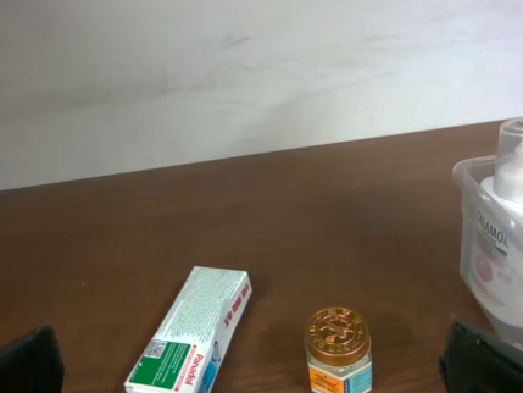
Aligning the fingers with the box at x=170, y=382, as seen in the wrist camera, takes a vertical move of 14.0 cm down.
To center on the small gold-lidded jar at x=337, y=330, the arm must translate right.
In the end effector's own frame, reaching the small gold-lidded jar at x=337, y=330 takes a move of 5.0 cm right, 10.3 cm down and 11.3 cm forward.
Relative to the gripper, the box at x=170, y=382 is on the left.
